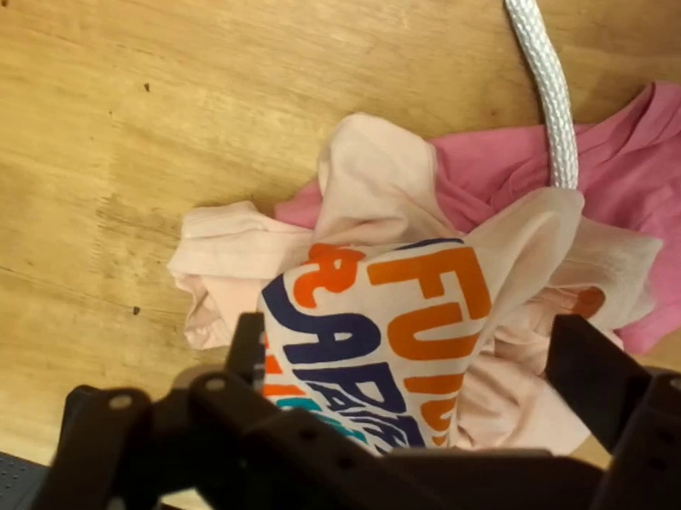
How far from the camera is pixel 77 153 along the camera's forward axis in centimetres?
32.4

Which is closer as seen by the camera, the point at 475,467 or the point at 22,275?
the point at 475,467

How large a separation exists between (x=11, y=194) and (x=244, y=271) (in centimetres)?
16.9

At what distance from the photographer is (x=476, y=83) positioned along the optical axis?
0.984 ft

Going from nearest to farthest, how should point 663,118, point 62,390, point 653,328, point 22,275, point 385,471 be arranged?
point 385,471 < point 663,118 < point 653,328 < point 22,275 < point 62,390

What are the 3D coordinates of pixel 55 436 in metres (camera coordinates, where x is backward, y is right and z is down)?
(-0.387, -0.214, 0.137)

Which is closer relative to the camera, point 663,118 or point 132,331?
point 663,118

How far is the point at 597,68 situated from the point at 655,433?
0.253m

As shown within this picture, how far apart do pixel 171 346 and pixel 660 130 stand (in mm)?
319

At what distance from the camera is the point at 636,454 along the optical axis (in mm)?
89

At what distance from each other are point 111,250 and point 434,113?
0.221 m

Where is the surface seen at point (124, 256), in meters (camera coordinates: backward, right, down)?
(-0.343, -0.143, 0.001)

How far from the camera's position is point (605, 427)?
0.135m

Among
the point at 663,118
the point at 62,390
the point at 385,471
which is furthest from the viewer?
the point at 62,390

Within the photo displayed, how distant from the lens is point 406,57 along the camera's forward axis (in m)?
0.298

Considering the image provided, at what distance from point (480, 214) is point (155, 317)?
22.0 cm

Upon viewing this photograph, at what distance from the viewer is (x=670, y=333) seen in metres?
0.336

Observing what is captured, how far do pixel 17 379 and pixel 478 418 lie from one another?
321mm

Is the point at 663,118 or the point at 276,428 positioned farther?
the point at 663,118

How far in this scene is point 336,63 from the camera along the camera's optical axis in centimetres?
30.1

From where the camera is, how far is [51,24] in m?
0.303

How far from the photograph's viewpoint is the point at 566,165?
0.973 feet

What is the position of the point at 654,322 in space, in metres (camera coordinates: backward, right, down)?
(-0.325, 0.184, 0.040)
